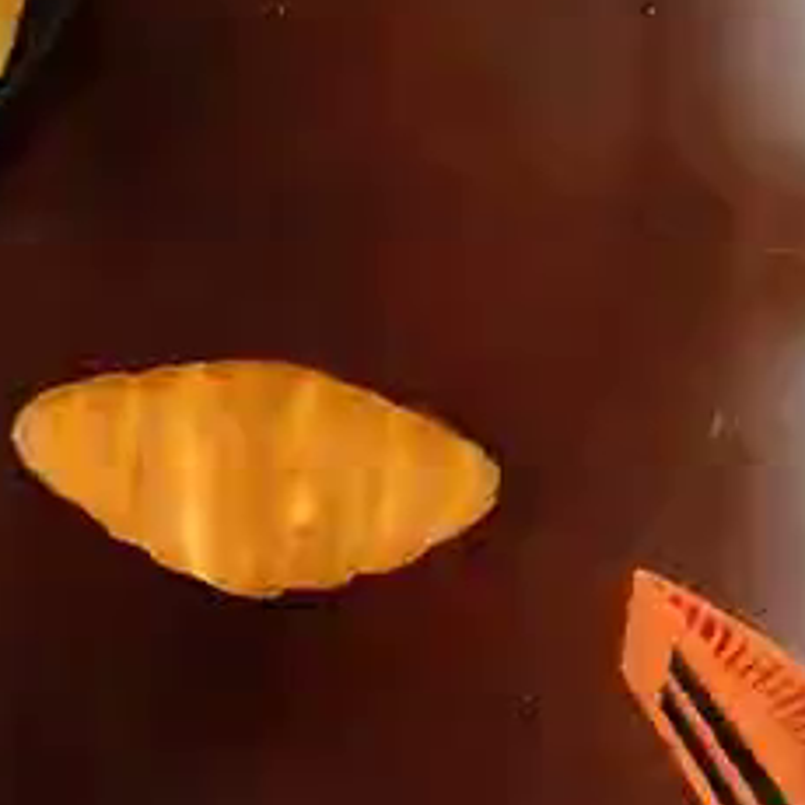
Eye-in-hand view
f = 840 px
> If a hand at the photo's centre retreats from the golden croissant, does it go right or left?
right
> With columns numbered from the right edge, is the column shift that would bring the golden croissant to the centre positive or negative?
negative
